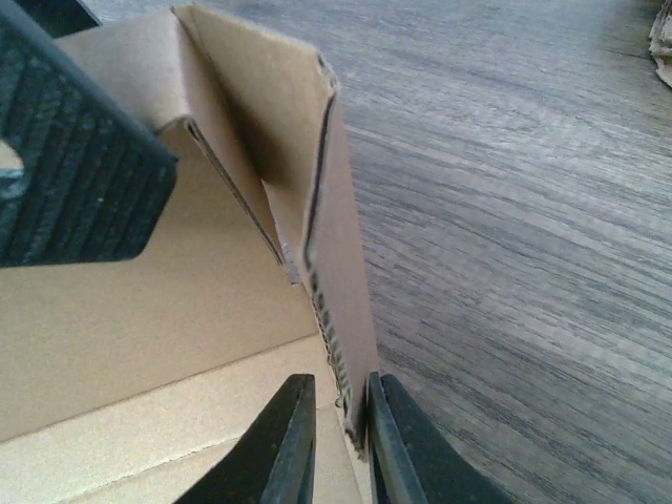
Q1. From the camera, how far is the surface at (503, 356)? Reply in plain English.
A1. The picture puts the surface at (503, 356) at a depth of 15.3 centimetres.

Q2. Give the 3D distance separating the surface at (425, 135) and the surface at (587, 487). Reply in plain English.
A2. Going straight from the surface at (425, 135) to the surface at (587, 487) covers 16.5 centimetres.

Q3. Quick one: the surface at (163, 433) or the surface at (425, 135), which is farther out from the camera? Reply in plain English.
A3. Of the surface at (425, 135) and the surface at (163, 433), the one farther from the camera is the surface at (425, 135).

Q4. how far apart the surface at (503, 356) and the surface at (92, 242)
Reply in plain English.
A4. The straight-line distance between the surface at (503, 356) and the surface at (92, 242) is 14.5 centimetres.

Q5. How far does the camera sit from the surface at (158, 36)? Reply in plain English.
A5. The surface at (158, 36) sits 6.5 centimetres from the camera.

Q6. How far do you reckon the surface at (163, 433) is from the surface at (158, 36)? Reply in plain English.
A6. Taking depth into account, the surface at (163, 433) and the surface at (158, 36) are 13.7 centimetres apart.

